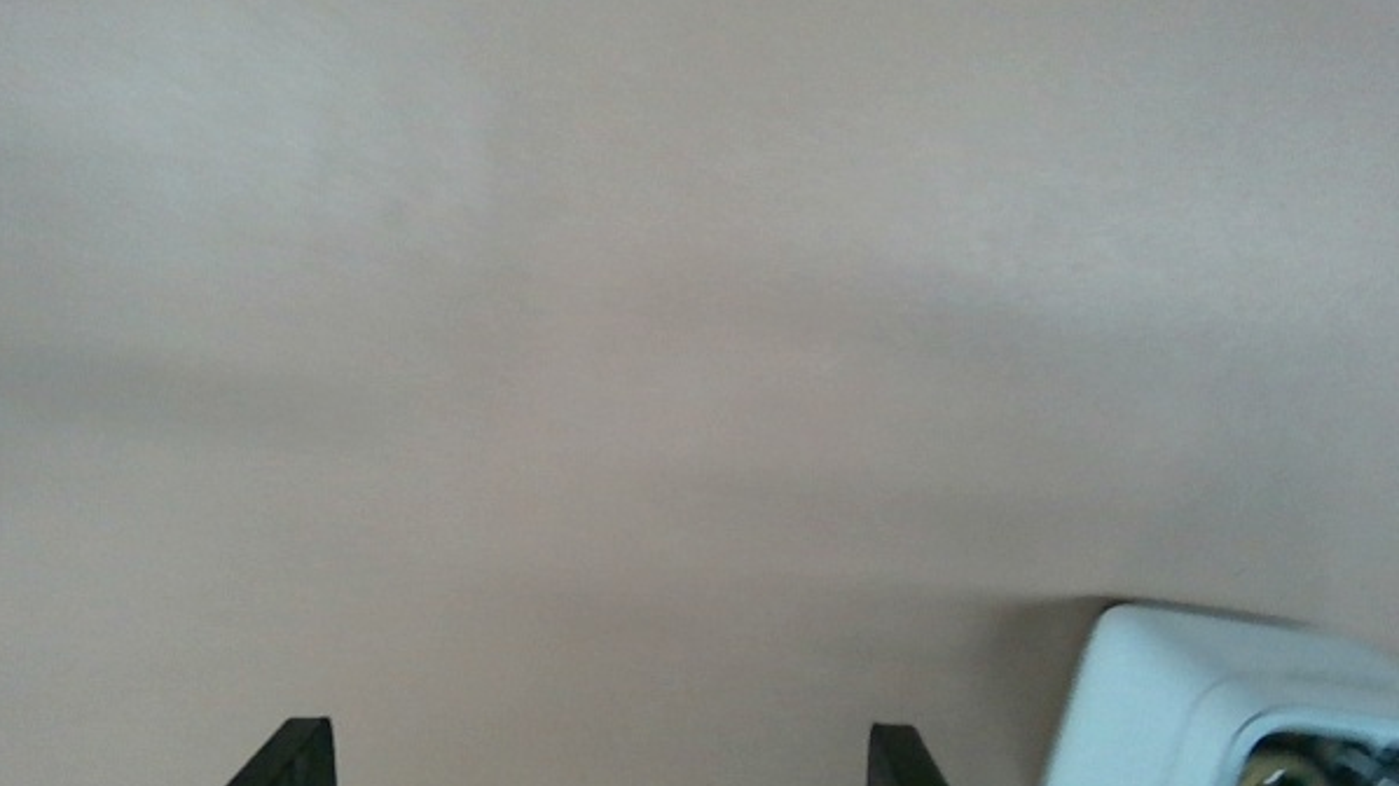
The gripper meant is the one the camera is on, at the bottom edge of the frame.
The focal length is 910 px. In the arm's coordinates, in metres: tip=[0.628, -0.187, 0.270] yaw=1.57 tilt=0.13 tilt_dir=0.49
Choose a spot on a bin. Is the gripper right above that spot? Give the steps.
Bin: pixel (1177, 745)
Going straight down, the gripper lands at: (601, 456)
Offset right in the image ≈ 0.242 m
Offset up in the image ≈ -0.116 m
Image right, in the arm's axes = (cos(yaw), sin(yaw)) = (cos(1.57), sin(1.57)) = (0.001, 1.000)
Image up, in the arm's axes = (-sin(yaw), cos(yaw)) = (-1.000, 0.001)
Move = offset right * image right + offset up * image up = 0.242 * (0.001, 1.000) + (-0.116) * (-1.000, 0.001) = (0.116, 0.242) m
Target = tip + move = (0.628, -0.187) + (0.116, 0.242) = (0.744, 0.055) m
Length of the move = sqrt(0.116^2 + 0.242^2) = 0.268 m
Lined up (within 0.02 m)? 0.268 >= 0.02, so no
